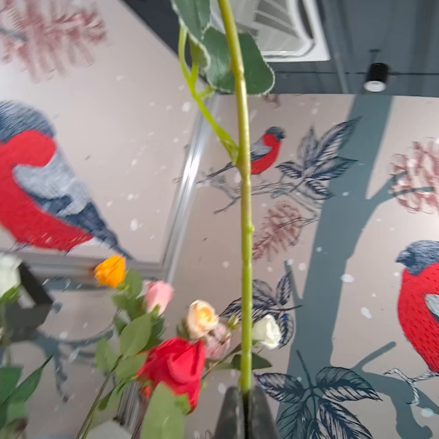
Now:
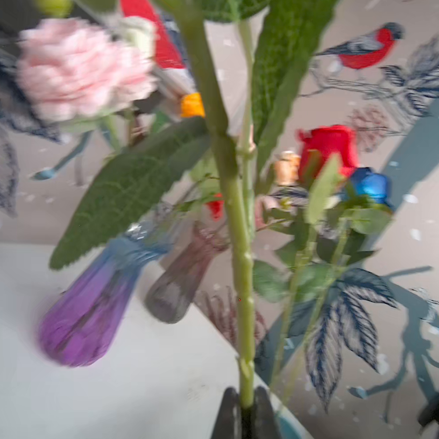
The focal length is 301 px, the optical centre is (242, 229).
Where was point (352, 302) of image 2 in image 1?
[335, 407]
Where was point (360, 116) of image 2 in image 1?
[274, 214]
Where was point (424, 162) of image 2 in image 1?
[345, 239]
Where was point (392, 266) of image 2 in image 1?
[357, 353]
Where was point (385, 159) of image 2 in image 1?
[311, 247]
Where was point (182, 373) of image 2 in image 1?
out of view
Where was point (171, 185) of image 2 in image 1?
moved
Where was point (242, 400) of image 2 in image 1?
on the gripper
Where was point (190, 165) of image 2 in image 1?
moved
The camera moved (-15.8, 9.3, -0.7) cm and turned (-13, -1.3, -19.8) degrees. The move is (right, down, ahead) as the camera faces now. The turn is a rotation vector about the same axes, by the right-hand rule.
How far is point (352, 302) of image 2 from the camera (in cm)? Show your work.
Same point in image 1: (335, 407)
Lens distortion: small, but non-square pixels can throw off triangulation
Estimated depth ≈ 72.6 cm
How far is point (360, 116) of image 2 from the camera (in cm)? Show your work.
Same point in image 1: (274, 214)
Lens distortion: small, but non-square pixels can throw off triangulation
Estimated depth ≈ 74.5 cm
